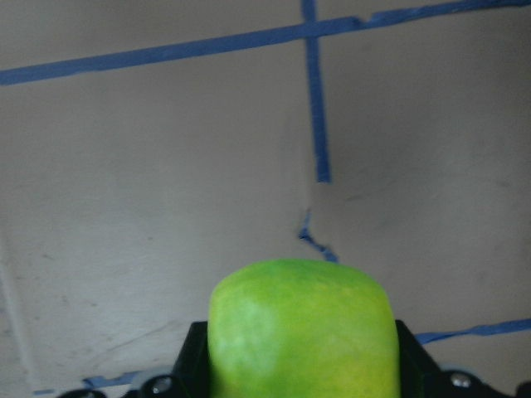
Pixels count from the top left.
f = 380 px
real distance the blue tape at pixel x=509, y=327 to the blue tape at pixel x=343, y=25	262 mm
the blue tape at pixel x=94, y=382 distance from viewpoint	305 mm
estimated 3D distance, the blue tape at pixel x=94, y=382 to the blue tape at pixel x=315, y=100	278 mm
